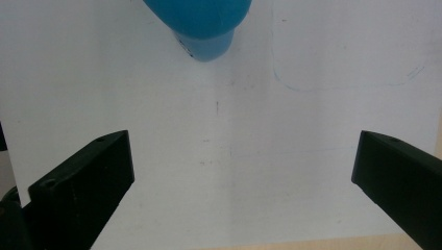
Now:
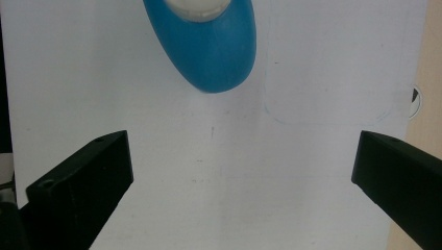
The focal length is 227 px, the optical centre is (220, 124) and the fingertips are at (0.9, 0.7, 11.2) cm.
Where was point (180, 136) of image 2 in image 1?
[183, 115]
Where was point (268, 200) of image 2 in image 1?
[284, 178]
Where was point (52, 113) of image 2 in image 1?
[42, 101]
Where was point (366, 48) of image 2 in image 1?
out of view
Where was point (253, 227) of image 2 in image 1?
[270, 209]
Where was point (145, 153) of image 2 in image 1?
[146, 137]
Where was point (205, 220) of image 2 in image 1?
[218, 204]
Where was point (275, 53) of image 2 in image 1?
[282, 9]
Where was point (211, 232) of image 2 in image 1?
[225, 217]
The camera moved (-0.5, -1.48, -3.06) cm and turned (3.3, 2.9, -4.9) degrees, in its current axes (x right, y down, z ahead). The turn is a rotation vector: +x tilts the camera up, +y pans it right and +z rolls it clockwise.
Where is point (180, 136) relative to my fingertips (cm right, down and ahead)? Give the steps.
Same point in image 1: (183, 115)
Lens distortion: small
Corrected for the turn = (183, 115) rotated by (-3.3, -2.9, 4.9) degrees = (172, 124)
Shift in y = 124 − 136 = -12 px
Pixels from centre = 124 − 124 = 0 px
Depth = (focal length × move down − pixels from centre × move ahead) ÷ shift = (227 × (-1.48) − 0 × (-3.06)) ÷ (-12) = (-335.96 − 0) ÷ (-12) = -335.96 ÷ (-12) = 28.0 cm
Right of the camera = (x − centre x) × depth ÷ focal length = (180 − 220) × 28.0 ÷ 227 = -4.9 cm
Down from the camera = (y − centre y) × depth ÷ focal length = (136 − 124) × 28.0 ÷ 227 = 1.5 cm
From the fingertips = (right, down, depth) − fingertips = (-4.9, 1.5, 28.0) − (0.9, 0.7, 11.2) = (-5.8, 0.8, 16.8) cm
If I closed now, would that point be between the fingertips? no
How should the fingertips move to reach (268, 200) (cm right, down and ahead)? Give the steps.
Same point in image 1: (284, 178)
Lens distortion: small
Corrected for the turn = (284, 178) rotated by (-3.3, -2.9, 4.9) degrees = (267, 196)
Shift in y = 196 − 200 = -4 px, too small to triangulate
Depth by eye ≈ 30.5 cm
Right of the camera = (x − centre x) × depth ÷ focal length = (268 − 220) × 30.5 ÷ 227 = 6.4 cm
Down from the camera = (y − centre y) × depth ÷ focal length = (200 − 124) × 30.5 ÷ 227 = 10.2 cm
From the fingertips = (right, down, depth) − fingertips = (6.4, 10.2, 30.5) − (0.9, 0.7, 11.2) = (5.5, 9.5, 19.3) cm
If I closed now, would that point be between the fingertips? no
